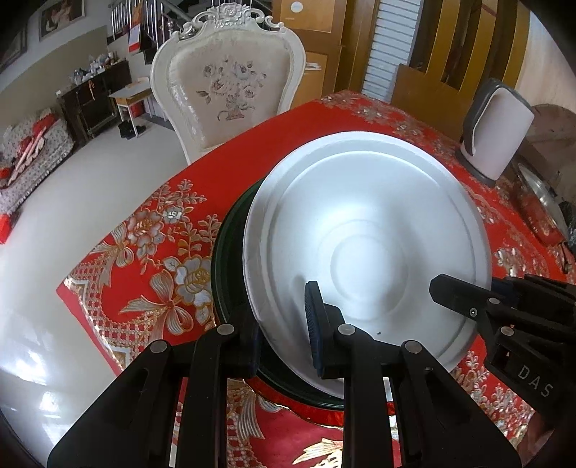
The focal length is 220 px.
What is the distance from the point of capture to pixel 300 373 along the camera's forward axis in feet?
0.274

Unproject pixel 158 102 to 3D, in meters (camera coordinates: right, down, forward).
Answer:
(-0.352, -0.372, 0.462)

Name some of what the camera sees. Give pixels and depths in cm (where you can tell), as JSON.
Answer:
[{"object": "dark green dish", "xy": [227, 259], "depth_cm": 11.8}, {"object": "large white plate", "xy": [367, 230], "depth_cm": 15.2}, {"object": "metal pan", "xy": [544, 202]}, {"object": "ornate white chair", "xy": [230, 83], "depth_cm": 54.2}, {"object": "table", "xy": [151, 274], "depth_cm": 18.8}]

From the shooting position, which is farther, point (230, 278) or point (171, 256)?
point (171, 256)

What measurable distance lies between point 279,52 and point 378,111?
363 millimetres

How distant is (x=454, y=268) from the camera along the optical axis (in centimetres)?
11.8

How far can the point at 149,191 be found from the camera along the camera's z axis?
1287 millimetres

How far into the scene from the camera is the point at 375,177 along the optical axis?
0.140 metres

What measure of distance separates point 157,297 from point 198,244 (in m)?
0.068

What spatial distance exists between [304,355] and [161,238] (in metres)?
0.195

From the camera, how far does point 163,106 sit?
1.570 feet

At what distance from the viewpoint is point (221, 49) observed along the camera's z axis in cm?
45.0

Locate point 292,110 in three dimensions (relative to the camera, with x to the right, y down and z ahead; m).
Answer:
(0.016, -0.265, 0.419)

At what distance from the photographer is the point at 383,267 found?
0.481 ft

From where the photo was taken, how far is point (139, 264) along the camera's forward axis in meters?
0.192

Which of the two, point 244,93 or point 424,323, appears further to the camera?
point 244,93

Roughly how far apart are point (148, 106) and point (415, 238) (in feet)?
8.961

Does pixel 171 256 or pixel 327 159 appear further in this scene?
pixel 171 256
